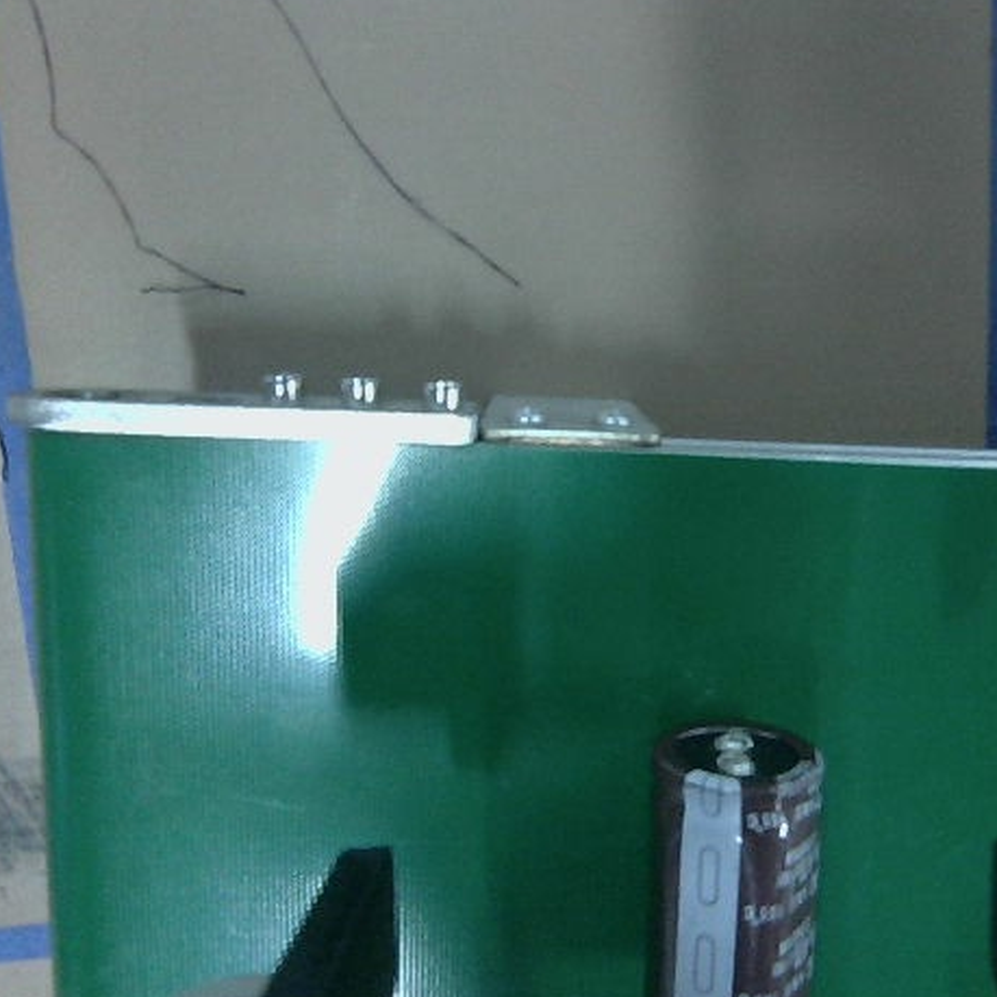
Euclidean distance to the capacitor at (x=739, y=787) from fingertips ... 1.7cm.
